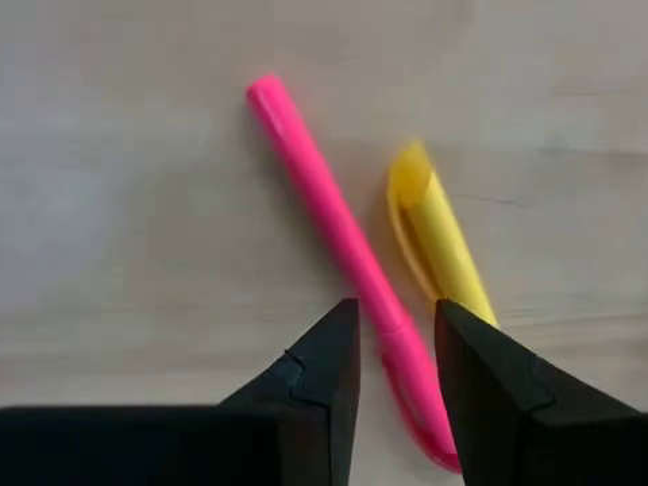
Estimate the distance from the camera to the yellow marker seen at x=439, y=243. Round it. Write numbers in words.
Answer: twelve centimetres
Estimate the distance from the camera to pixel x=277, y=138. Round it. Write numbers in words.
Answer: twelve centimetres
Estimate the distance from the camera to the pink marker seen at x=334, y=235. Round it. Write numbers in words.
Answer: twelve centimetres
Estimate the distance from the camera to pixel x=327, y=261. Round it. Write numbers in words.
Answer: thirteen centimetres
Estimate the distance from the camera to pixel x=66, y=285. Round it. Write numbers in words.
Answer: thirteen centimetres
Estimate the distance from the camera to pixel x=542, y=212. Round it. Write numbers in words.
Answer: thirteen centimetres
